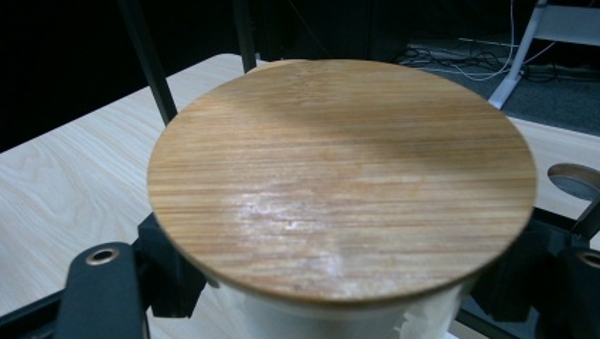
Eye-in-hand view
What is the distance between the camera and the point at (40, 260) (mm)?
Around 245 mm

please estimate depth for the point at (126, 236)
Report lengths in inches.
Around 10.1 in

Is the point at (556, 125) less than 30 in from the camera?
No

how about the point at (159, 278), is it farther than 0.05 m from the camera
Yes

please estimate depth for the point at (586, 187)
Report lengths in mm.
Around 275 mm

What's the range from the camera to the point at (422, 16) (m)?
Around 1.918 m

